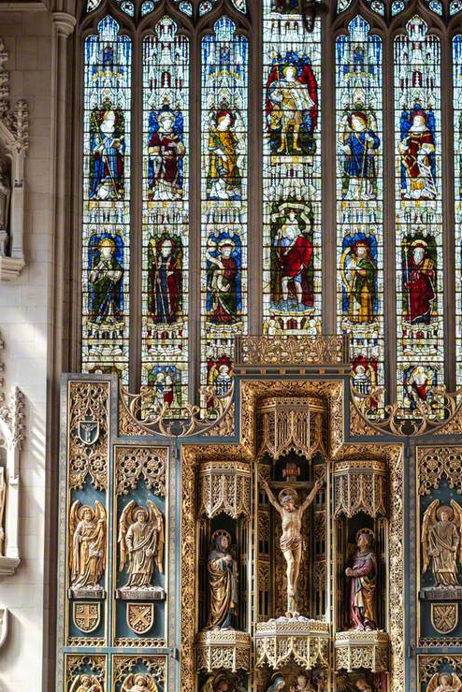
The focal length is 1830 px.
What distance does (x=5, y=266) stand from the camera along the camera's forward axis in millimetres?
24268

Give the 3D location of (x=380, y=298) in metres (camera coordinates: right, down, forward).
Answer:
(2.06, -0.65, 25.26)

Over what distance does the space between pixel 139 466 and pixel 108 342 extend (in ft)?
6.94

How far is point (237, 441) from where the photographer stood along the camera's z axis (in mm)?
23872

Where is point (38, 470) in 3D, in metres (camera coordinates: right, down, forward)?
(-2.51, 1.63, 23.90)

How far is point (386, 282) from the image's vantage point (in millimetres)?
25221

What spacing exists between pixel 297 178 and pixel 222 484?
15.4ft

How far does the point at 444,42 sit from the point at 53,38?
5.49m

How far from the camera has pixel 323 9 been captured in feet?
41.1

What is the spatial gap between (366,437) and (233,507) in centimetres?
195

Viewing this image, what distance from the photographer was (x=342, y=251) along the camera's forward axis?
2543cm

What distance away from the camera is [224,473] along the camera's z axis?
23882 millimetres

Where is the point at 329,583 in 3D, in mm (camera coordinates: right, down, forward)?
(1289, 3111, 23853)

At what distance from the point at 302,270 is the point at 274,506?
340 centimetres

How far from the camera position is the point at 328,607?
2378 cm

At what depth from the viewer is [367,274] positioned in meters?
25.3

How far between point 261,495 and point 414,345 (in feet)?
9.86

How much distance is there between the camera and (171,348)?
2525cm
